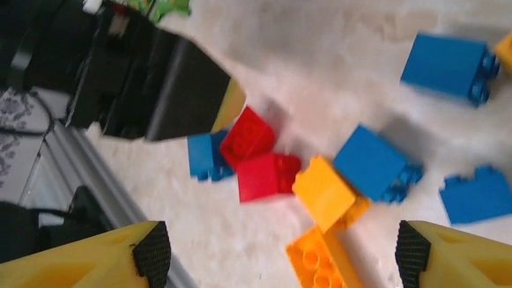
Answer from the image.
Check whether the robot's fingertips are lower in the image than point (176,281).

no

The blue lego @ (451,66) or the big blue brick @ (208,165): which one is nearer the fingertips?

blue lego

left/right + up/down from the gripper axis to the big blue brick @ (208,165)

63 mm to the left, 102 mm down

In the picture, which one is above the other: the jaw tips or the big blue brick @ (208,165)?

the big blue brick @ (208,165)

